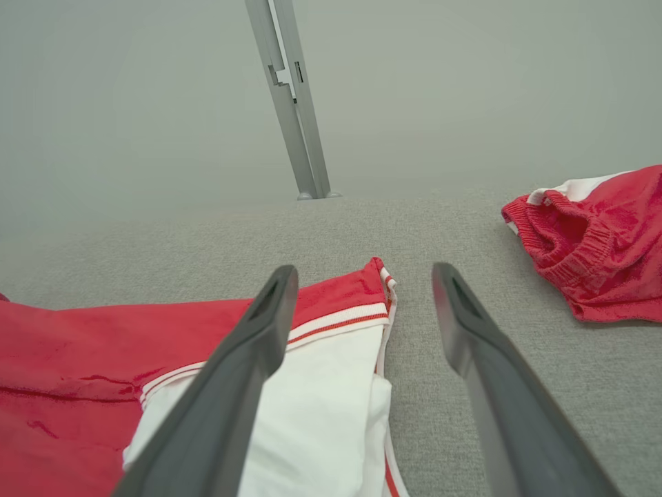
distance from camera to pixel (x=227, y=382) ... 7.0 centimetres
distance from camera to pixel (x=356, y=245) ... 33.0 centimetres
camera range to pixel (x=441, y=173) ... 68.1 centimetres
